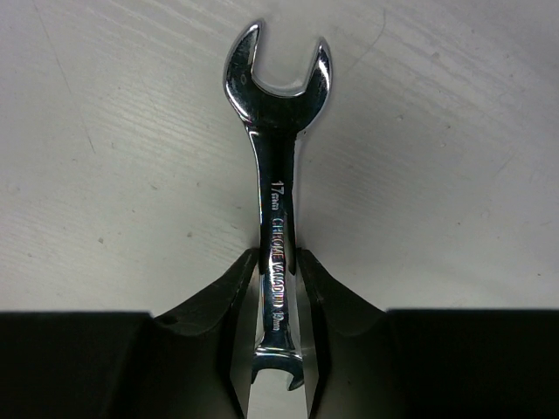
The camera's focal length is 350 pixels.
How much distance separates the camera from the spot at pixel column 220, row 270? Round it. 15 cm
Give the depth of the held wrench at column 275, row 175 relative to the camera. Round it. 13 cm
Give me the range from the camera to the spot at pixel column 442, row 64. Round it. 11 cm
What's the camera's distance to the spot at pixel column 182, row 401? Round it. 5 cm
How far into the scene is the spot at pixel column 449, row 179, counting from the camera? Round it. 13 cm
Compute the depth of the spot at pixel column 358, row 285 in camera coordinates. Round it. 16 cm
